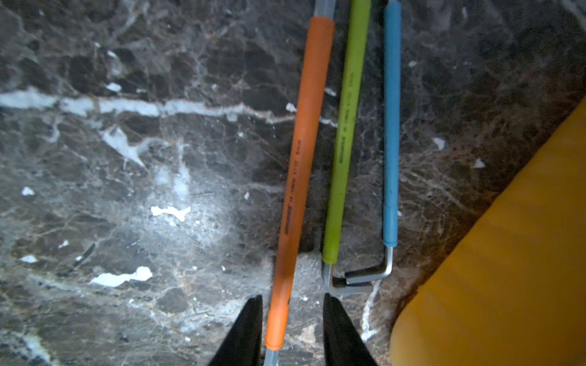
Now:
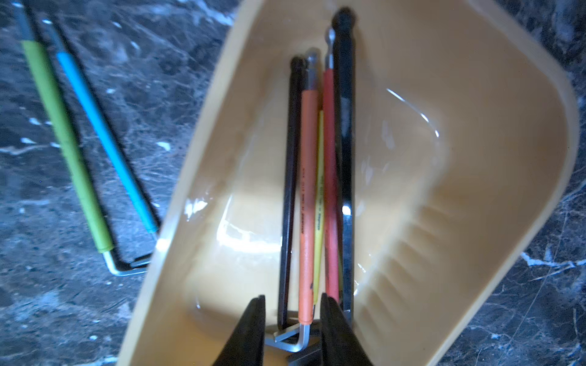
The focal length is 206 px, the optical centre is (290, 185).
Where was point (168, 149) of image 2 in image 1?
[441, 148]
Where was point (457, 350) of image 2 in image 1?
out of view
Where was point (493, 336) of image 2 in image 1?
out of view
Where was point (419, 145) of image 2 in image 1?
out of view
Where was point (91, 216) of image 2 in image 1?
[334, 217]
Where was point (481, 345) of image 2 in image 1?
out of view
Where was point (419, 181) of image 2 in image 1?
out of view
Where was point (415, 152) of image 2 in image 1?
out of view
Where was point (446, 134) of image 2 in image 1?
out of view
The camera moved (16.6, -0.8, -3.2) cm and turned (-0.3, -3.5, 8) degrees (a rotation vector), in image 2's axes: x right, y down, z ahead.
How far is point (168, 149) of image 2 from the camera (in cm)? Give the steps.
Same point in image 1: (441, 148)
Lens distortion: small
Corrected for the turn = (441, 148) rotated by (0.3, 3.5, -8) degrees = (454, 122)
Disparity in x = 454 - 168 = 286 px
Pixels from centre = 454 - 290 = 164 px
Depth = (focal length * move right - pixels from centre * move ahead) / disparity = (206 * 16.6 - 164 * (-3.2)) / 286 = (3419.6 - (-524.8)) / 286 = 3944.4 / 286 = 13.8 cm
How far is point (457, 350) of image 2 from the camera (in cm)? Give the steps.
Same point in image 1: out of view, so can't triangulate
Depth by eye: about 21.3 cm
